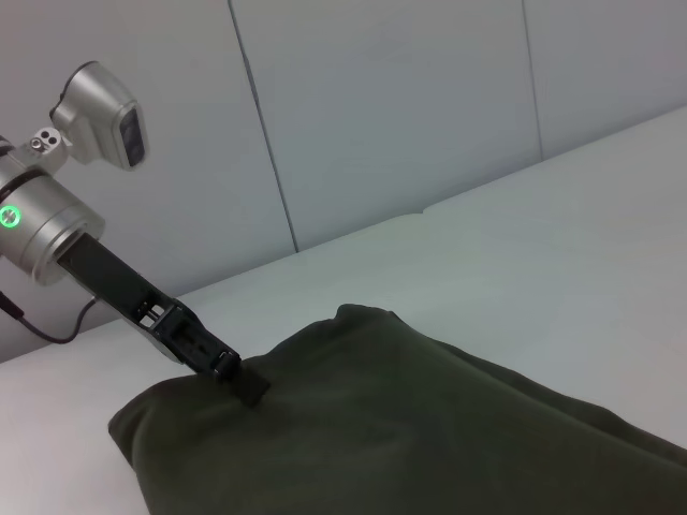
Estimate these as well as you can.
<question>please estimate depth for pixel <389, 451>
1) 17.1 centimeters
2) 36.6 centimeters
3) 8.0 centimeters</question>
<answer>2) 36.6 centimeters</answer>
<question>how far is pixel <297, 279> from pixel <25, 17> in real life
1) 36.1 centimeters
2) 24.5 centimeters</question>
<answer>1) 36.1 centimeters</answer>
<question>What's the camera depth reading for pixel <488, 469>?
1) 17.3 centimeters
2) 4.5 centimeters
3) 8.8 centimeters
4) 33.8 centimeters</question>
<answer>4) 33.8 centimeters</answer>
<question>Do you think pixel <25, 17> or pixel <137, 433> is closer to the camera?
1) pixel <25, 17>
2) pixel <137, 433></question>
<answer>2) pixel <137, 433></answer>
